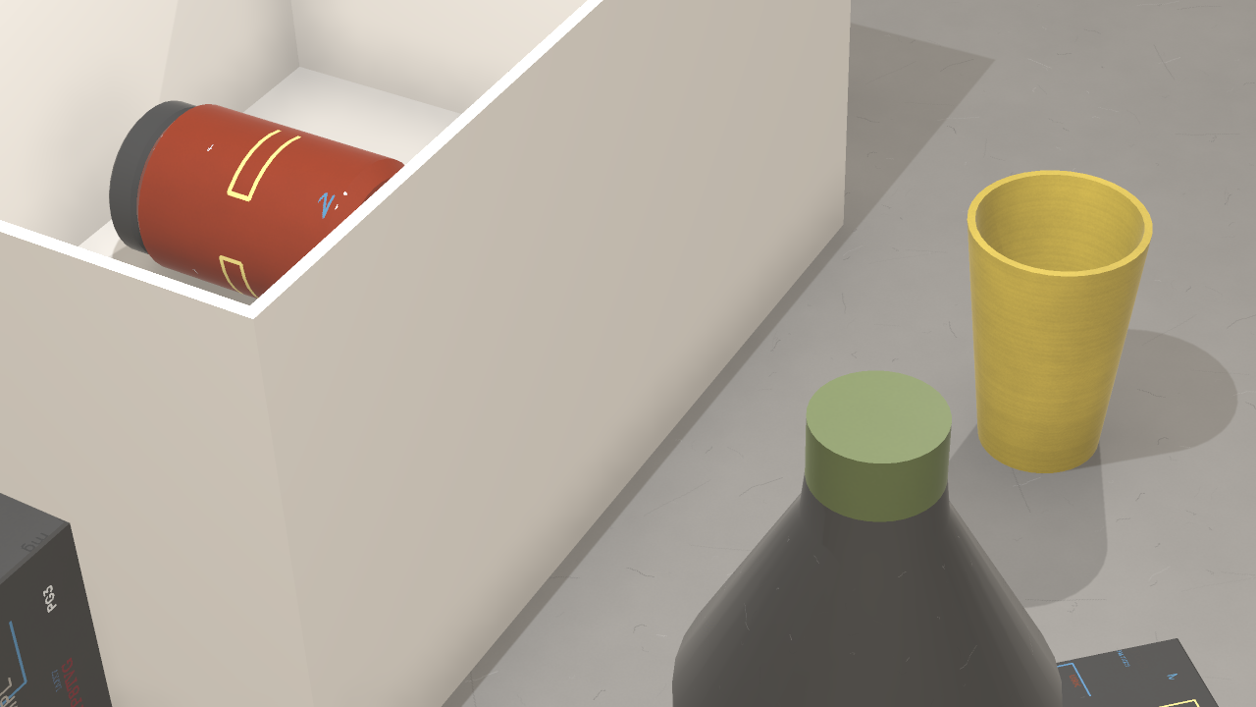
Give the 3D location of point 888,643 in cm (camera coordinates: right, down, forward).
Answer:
(5.5, 6.1, 50.8)

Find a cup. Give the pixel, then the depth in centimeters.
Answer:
[1048, 315], 89.6 centimeters

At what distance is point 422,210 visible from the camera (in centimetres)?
75.0

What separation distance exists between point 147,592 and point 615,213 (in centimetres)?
21.6

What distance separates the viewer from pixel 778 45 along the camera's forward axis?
963 mm

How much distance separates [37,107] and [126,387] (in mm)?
339

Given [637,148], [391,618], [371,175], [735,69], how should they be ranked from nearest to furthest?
[391,618], [637,148], [735,69], [371,175]

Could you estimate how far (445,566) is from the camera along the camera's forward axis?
2.743 ft

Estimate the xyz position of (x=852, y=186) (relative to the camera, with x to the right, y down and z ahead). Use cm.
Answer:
(10.3, -7.7, 111.3)

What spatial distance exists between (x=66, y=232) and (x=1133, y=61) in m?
0.518

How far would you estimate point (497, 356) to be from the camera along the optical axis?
824 mm

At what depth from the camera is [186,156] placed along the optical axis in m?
1.017

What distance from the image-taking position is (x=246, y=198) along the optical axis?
1002 millimetres

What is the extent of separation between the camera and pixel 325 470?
0.744 metres

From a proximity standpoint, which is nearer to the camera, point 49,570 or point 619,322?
point 49,570

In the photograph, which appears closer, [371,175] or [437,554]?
[437,554]

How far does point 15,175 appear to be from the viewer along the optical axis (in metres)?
1.035

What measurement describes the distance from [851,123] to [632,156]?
30.3cm
